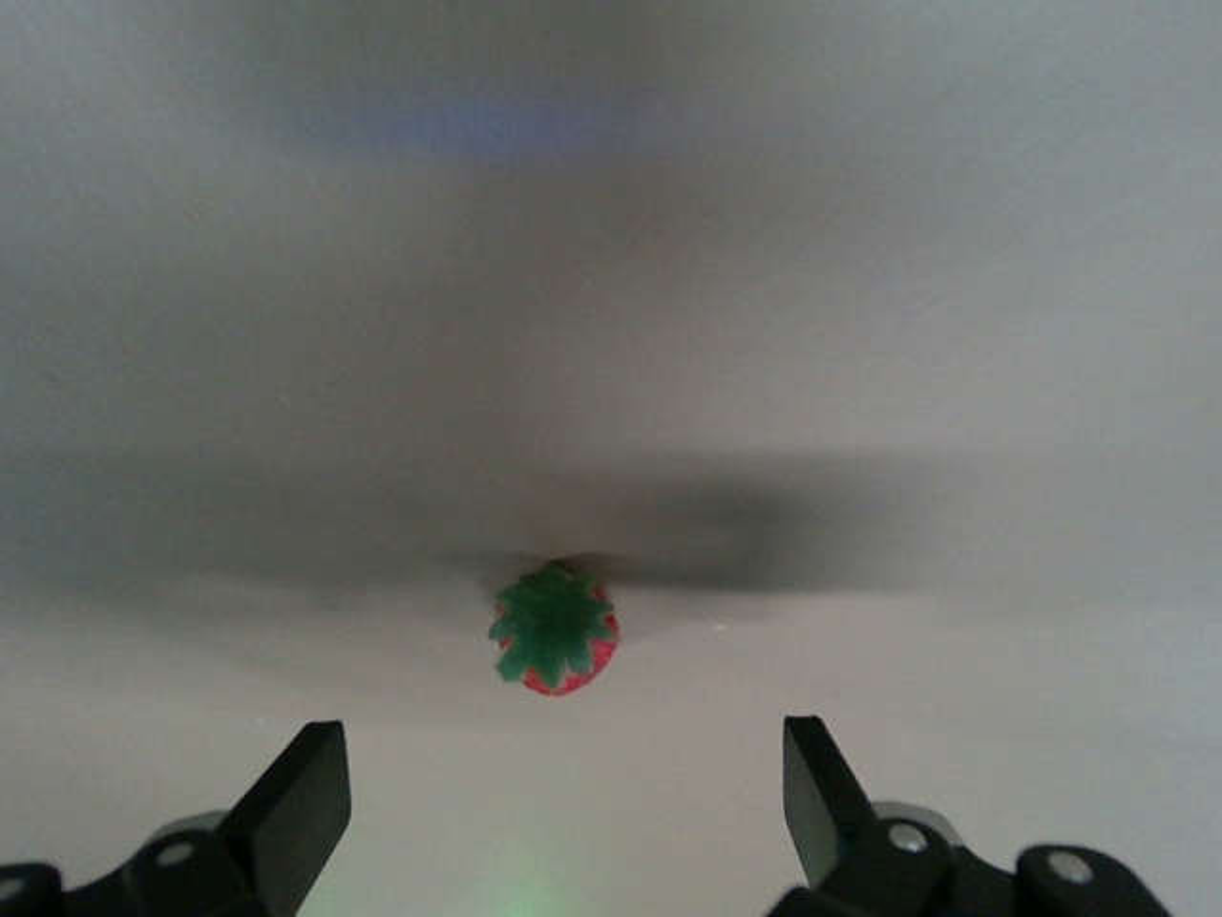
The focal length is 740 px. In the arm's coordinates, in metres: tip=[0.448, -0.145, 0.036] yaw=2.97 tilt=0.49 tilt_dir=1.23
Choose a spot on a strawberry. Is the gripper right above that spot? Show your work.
Strawberry: at (554, 629)
Going straight down, the gripper lands at: (579, 650)
Gap right in the image: about -0.007 m
Gap up in the image: about 0.004 m
Image right, in the arm's axes = (cos(yaw), sin(yaw)) = (cos(2.97), sin(2.97)) = (-0.985, 0.171)
Image up, in the arm's axes = (-sin(yaw), cos(yaw)) = (-0.171, -0.985)
Move = gap right * image right + gap up * image up = -0.007 * (-0.985, 0.171) + 0.004 * (-0.171, -0.985) = (0.006, -0.005) m
Target = tip + move = (0.448, -0.145) + (0.006, -0.005) = (0.454, -0.150) m
Distance to move = sqrt(0.006^2 + (-0.005)^2) = 0.008 m
Lined up (within 0.02 m)? 0.008 < 0.02, so yes
